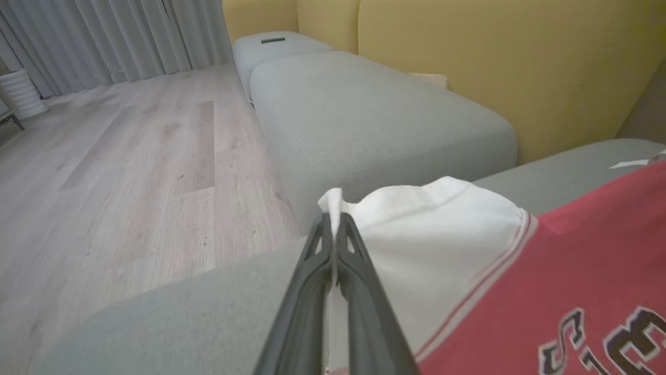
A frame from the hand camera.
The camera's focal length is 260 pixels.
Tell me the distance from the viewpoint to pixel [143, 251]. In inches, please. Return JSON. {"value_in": 32.2}
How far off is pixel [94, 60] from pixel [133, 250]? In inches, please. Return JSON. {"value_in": 120.5}
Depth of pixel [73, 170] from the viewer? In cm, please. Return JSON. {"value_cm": 127.7}
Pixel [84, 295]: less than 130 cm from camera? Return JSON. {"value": true}
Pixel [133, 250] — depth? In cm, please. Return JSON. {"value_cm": 82.1}
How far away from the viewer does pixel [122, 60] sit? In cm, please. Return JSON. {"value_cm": 264.6}
